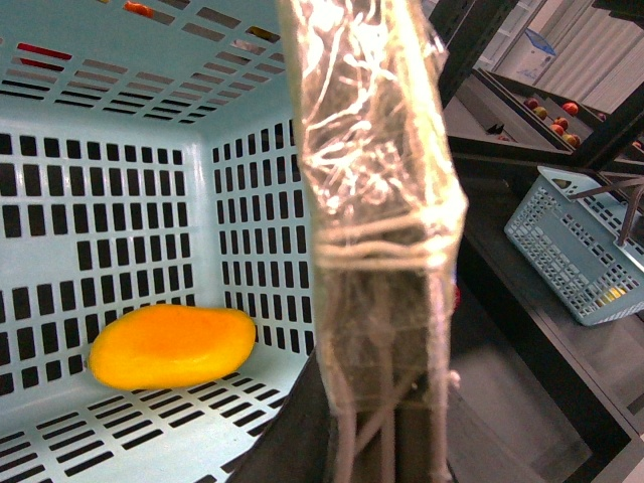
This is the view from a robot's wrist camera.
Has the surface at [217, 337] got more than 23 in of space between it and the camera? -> no
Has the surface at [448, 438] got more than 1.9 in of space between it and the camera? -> yes
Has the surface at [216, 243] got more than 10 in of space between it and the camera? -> yes
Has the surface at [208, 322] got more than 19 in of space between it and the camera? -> no
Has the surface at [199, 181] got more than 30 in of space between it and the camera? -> no
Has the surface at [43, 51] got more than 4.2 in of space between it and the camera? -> yes
